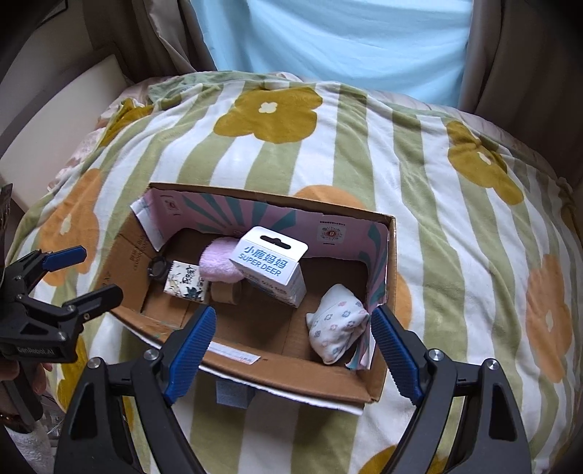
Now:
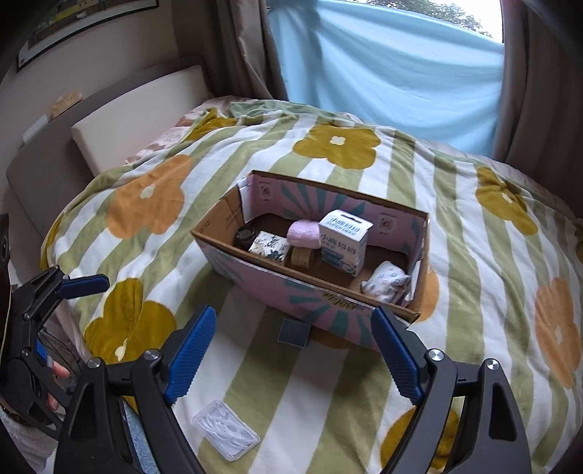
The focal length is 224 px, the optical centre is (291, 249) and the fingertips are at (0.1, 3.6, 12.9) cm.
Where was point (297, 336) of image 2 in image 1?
[236, 398]
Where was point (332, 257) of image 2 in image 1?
[262, 289]
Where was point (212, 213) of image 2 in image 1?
[110, 259]
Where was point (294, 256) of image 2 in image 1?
[214, 293]
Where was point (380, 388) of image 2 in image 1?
[344, 434]
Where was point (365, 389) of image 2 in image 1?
[327, 437]
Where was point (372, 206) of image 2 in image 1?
[306, 215]
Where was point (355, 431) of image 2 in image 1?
out of view
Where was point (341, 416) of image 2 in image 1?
[305, 465]
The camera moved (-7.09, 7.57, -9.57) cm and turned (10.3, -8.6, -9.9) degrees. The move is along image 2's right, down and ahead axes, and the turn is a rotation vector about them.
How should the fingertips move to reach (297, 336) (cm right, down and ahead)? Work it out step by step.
In image 1: (236, 398)
Lens distortion: too large to triangulate
Estimated depth ≈ 27.6 cm
Right of the camera ≈ 0.8 cm
Down from the camera ≈ 11.3 cm
Offset = (right, down, depth) - fingertips = (0.8, 11.3, 27.6) - (0.1, 3.6, 12.9) = (0.7, 7.7, 14.7) cm
Would closing now pinch that exact spot? no
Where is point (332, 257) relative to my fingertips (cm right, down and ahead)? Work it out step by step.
In image 1: (262, 289)
Lens distortion: small
With the camera's turn undone = (262, 289) rotated by (-10.3, 8.6, 9.9) degrees = (285, 329)
Disparity in y = 329 - 257 = 72 px
Pixels from centre = 329 - 249 = 80 px
Depth = (focal length · move down - pixels from centre · move ahead) / disparity = (224 · 7.57 - 80 · (-9.57)) / 72 = (1695.68 - (-765.6)) / 72 = 2461.28 / 72 = 34.2 cm
Right of the camera = (x - centre x) · depth / focal length = (332 - 291) · 34.2 / 224 = 6.3 cm
Down from the camera = (y - centre y) · depth / focal length = (257 - 249) · 34.2 / 224 = 1.2 cm
Offset = (right, down, depth) - fingertips = (6.3, 1.2, 34.2) - (0.1, 3.6, 12.9) = (6.2, -2.4, 21.3) cm
Would closing now pinch that exact spot? no
